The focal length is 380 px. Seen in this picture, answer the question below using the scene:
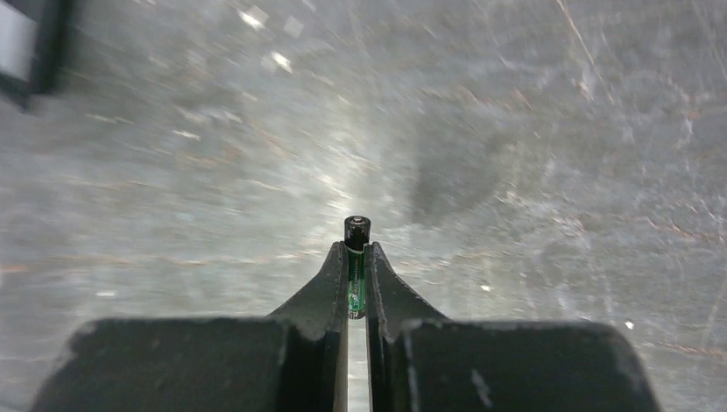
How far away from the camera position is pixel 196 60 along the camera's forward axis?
20.5cm

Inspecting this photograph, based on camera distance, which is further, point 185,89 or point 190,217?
point 190,217

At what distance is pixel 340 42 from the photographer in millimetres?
184

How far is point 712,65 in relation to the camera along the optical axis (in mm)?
152

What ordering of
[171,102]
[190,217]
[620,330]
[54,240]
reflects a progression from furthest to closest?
[54,240], [190,217], [171,102], [620,330]

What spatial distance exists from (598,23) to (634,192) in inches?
3.00

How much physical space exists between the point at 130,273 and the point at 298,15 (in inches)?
8.20

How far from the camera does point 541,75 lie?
16.7 cm

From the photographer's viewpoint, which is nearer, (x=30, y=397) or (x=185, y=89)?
(x=185, y=89)

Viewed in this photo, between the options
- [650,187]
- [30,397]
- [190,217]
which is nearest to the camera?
[650,187]

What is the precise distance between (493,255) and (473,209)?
1.08 inches

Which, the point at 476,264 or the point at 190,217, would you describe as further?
the point at 190,217

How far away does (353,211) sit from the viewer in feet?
0.69

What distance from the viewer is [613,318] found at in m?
0.19

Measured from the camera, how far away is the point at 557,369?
1.25 inches

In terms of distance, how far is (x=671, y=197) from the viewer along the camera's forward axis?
0.555ft

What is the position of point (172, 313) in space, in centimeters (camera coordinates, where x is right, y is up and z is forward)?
(-13.6, -7.6, 26.6)

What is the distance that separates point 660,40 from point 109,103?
0.932ft

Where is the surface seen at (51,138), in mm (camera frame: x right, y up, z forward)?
(-205, 44, 245)

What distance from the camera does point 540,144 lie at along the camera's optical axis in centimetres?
17.6

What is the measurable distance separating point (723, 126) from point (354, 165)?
6.35 inches

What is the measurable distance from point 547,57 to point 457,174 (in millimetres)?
64

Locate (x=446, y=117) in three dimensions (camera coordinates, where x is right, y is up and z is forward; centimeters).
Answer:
(4.0, 4.2, 18.2)
